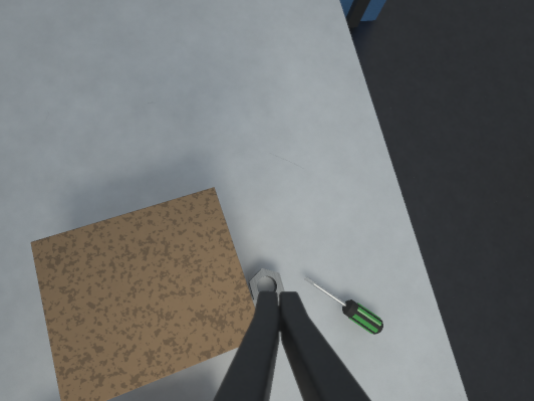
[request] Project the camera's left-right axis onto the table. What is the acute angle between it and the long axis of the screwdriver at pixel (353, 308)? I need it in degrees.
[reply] about 33°
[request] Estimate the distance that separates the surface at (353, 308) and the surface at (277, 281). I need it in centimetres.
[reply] about 8 cm
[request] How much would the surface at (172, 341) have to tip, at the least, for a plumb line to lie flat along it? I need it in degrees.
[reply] about 90°
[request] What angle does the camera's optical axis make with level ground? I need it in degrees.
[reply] about 72°
